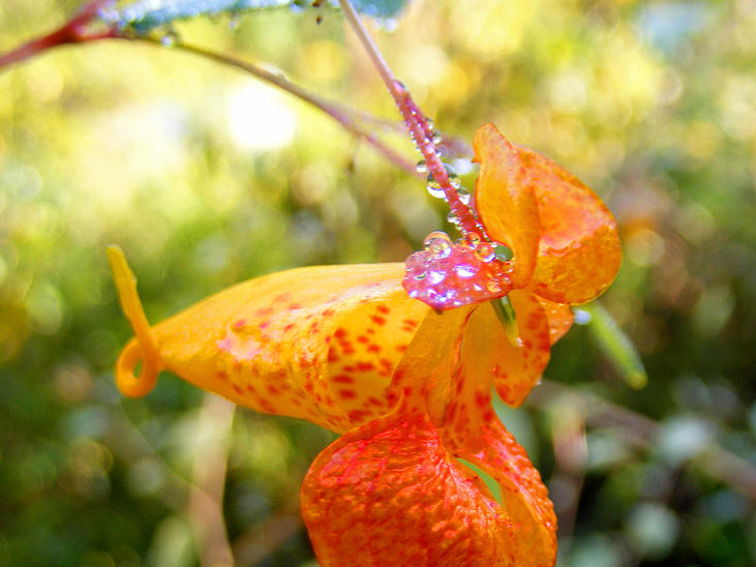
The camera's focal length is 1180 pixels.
To grasp the yellow orange petal at pixel (x=294, y=344), the gripper must open about 0.7 cm.
The length of the yellow orange petal at pixel (x=294, y=344) is about 1.5 cm.
In this image, the depth of the yellow orange petal at pixel (x=294, y=344) is roughly 5.5 cm.
